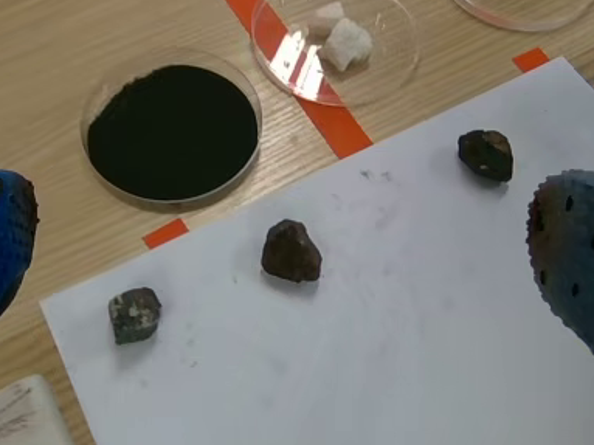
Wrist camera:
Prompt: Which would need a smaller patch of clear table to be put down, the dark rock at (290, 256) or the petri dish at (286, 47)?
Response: the dark rock

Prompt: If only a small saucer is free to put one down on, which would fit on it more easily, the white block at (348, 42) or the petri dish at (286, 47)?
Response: the white block

